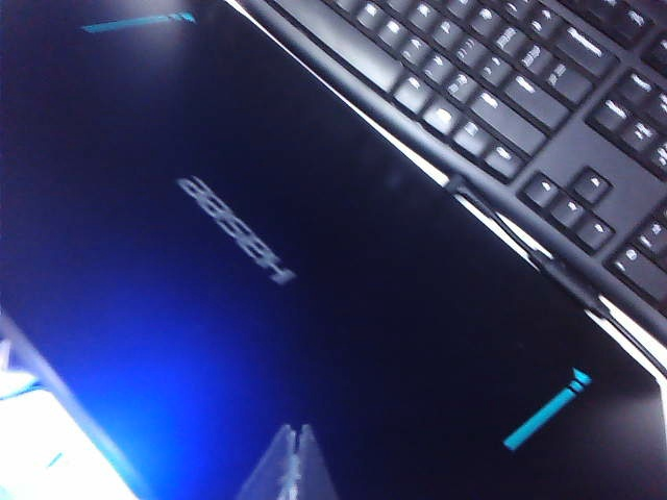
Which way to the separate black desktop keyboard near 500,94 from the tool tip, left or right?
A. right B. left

A. right

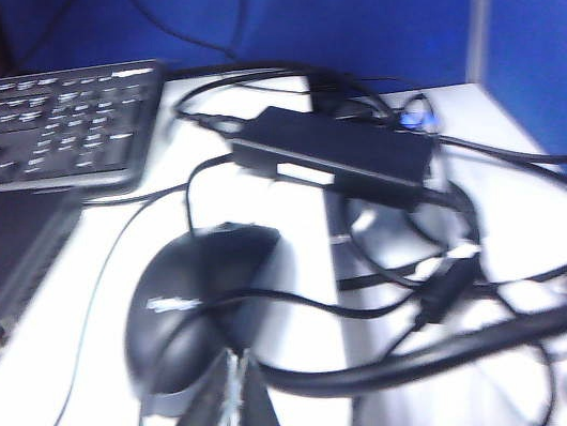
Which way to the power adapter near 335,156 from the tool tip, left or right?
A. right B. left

A. right

